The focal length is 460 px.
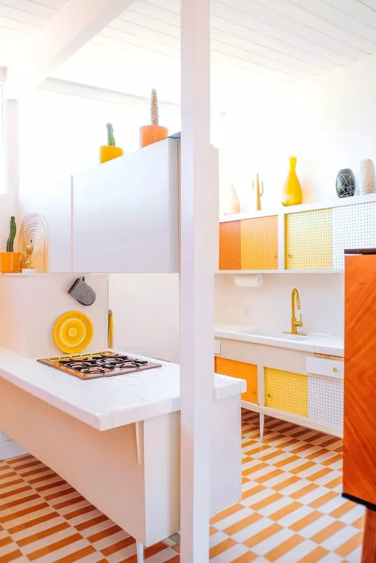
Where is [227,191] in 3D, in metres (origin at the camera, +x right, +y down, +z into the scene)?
(0.36, -0.84, 4.32)

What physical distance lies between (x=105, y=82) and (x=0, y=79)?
2.50ft

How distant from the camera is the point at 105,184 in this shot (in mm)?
2266

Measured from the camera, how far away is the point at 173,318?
3947 millimetres

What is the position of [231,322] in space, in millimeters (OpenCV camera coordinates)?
(413, 397, 4445)

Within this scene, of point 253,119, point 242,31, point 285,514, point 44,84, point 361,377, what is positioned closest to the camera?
point 361,377

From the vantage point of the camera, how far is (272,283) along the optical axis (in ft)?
13.4

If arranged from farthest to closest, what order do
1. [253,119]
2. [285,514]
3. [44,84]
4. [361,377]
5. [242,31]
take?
[253,119]
[44,84]
[242,31]
[285,514]
[361,377]

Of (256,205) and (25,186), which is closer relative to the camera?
(25,186)

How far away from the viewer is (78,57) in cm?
319

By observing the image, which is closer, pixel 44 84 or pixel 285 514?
pixel 285 514

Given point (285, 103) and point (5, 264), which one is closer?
point (5, 264)

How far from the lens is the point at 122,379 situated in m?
2.25

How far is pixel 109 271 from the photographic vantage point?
227 cm

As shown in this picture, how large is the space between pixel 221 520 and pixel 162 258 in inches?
55.6

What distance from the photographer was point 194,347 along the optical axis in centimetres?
175

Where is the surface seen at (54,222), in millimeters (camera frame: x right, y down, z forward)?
(-795, -352, 2758)

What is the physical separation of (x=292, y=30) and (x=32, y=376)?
8.38ft

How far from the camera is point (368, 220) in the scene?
9.86ft

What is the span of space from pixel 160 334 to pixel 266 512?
5.77 ft

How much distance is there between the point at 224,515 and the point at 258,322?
6.67 feet

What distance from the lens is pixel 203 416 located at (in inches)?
71.2

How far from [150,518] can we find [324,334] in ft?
7.32
